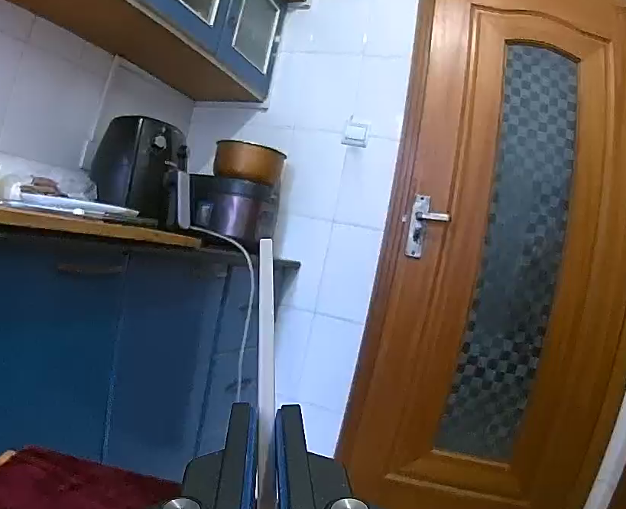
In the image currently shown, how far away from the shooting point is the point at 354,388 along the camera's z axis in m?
1.399

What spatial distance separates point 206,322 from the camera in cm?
110.1

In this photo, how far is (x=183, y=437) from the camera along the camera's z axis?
107.7 cm

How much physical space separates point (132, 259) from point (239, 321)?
1.629 ft

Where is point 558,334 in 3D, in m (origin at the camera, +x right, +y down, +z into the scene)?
(0.727, 0.217, 1.245)

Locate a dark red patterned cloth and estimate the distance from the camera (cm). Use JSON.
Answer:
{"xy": [37, 506], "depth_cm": 26.9}

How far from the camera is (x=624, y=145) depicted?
47.75 inches

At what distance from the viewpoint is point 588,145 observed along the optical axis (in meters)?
1.247

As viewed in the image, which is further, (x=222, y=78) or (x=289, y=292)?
(x=289, y=292)

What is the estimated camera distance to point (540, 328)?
49.65 inches

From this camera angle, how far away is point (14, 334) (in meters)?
0.575

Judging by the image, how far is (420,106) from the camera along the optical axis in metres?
1.371

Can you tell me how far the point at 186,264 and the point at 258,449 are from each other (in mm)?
903

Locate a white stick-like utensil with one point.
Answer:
(266,322)

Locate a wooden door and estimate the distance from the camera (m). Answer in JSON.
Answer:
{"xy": [503, 261], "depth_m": 1.294}

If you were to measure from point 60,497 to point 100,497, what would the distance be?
1.36 inches

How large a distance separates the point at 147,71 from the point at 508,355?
1.418m

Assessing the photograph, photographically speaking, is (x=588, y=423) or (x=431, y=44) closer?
(x=588, y=423)

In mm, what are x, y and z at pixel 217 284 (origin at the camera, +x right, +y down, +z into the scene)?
(-228, 71, 1114)
